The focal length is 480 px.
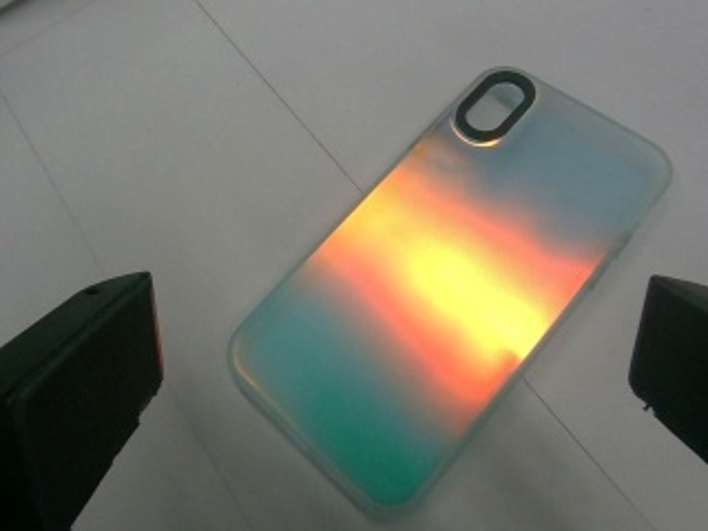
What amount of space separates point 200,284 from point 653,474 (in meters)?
0.153

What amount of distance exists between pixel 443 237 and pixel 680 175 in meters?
0.086

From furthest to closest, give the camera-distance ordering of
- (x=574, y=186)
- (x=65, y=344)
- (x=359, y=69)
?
(x=359, y=69) → (x=574, y=186) → (x=65, y=344)

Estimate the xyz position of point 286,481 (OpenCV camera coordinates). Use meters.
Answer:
(-0.021, 0.066, 0.146)

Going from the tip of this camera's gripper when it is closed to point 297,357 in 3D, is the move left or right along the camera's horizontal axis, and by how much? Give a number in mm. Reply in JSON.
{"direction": "left", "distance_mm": 26}

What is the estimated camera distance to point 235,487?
146 millimetres

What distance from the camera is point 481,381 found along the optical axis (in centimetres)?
15.0

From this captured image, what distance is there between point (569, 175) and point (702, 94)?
2.41 inches

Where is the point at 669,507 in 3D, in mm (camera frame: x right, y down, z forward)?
(89, 68, 136)

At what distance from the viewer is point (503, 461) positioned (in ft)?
0.468

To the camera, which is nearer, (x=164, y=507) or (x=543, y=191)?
(x=164, y=507)

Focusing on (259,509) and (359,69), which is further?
(359,69)

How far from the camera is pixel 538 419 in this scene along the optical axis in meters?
0.146

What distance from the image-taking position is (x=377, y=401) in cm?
15.1

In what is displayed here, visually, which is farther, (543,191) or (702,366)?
(543,191)

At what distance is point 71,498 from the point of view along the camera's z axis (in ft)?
0.216

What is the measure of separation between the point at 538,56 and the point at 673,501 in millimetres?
159

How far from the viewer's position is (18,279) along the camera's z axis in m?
0.174

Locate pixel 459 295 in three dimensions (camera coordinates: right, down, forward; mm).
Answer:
(35, 10, 160)

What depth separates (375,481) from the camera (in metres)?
0.143

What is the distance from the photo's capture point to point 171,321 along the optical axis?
165mm

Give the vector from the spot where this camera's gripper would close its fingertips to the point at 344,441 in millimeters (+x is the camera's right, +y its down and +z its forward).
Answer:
(-11, 48, 35)

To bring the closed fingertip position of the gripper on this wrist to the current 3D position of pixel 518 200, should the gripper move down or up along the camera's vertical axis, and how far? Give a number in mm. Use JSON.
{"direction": "up", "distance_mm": 29}

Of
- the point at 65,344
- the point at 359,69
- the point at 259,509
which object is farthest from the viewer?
the point at 359,69

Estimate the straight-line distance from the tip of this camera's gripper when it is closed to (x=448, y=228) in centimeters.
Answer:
6.3

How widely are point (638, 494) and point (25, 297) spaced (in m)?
0.210
